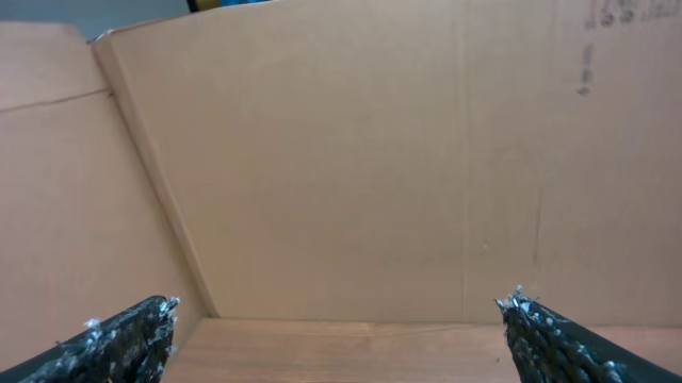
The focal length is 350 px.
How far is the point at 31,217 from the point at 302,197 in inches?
19.64

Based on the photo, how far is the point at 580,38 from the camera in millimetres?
526

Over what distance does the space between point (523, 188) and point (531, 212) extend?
0.055 m

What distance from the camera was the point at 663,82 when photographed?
0.529m

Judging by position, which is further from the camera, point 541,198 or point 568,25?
point 541,198

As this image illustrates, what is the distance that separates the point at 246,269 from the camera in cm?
90.0

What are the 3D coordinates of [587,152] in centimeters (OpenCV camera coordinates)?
(42.7, -6.9, 59.8)

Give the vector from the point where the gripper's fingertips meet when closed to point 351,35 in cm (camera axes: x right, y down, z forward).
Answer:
(1.5, -30.2, 49.6)

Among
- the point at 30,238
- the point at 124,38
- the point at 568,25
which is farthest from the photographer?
the point at 124,38

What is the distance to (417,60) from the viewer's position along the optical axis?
23.12 inches

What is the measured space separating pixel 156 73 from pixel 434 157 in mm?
585

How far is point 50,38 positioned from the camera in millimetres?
670

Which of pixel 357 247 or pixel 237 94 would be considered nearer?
pixel 237 94

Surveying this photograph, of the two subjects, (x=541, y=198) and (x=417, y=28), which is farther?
(x=541, y=198)

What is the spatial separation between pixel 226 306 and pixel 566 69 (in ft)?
3.180

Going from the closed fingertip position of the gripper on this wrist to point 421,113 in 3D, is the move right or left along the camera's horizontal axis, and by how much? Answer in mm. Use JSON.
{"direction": "right", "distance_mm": 143}

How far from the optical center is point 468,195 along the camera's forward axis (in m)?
0.680

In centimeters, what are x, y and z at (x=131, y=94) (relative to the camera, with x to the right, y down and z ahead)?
(-45.3, -21.1, 73.7)

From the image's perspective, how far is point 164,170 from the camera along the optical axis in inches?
31.94

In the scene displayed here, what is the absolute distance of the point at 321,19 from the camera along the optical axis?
59.0cm

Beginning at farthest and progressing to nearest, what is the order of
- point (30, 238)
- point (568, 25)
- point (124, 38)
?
point (124, 38), point (30, 238), point (568, 25)

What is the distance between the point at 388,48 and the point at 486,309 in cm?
61.2

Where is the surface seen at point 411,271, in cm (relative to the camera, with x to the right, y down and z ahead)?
(15.8, 18.3, 79.2)

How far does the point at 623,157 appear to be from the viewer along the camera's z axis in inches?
23.23

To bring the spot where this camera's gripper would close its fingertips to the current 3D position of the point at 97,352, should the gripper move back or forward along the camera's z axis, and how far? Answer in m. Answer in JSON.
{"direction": "back", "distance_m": 0.027}

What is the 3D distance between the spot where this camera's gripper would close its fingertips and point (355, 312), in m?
0.836

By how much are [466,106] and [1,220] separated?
82.3cm
